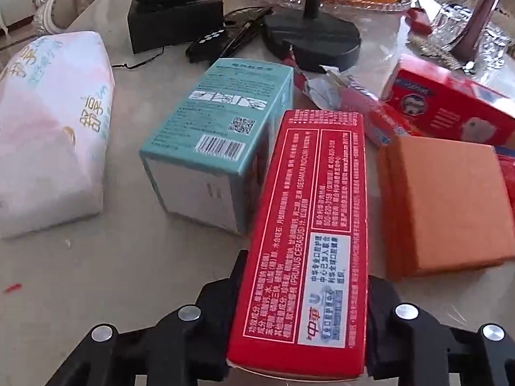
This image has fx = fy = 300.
Which sits closer to the camera, the long red box at <311, 230> or the teal box at <220, 134>, in this frame? Answer in a sentence. -> The long red box is closer to the camera.
Estimate the long red box at <311, 230>'s real width, not how big it looks in the image. Use cm. Tell me briefly. -> Roughly 3.3 cm.
So how far away from us is the orange box at <447, 207> in this picture in cm? Tell me briefly. -> 12.0 cm, roughly.
